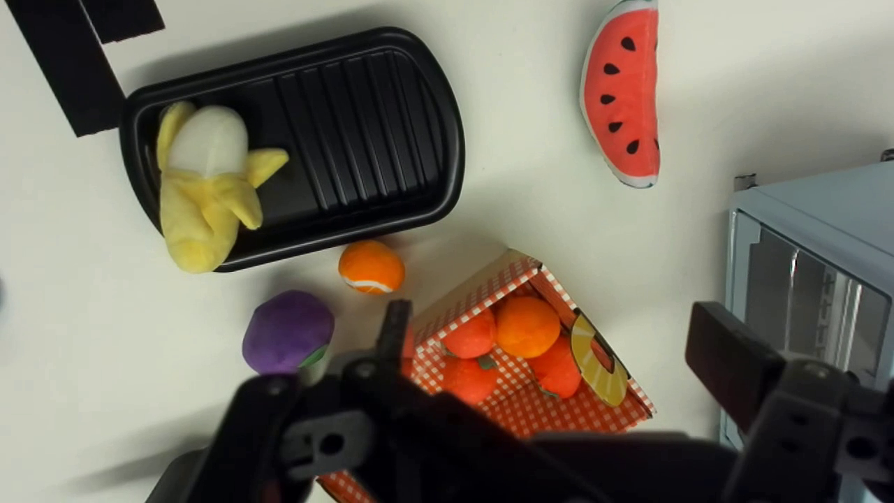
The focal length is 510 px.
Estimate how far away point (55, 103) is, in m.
0.40
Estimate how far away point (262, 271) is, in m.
0.46
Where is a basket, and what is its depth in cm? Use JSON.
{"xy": [482, 299], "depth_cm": 38.5}
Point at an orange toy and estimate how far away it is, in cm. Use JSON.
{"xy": [528, 327], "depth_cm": 44.5}
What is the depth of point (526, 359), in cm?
48.9
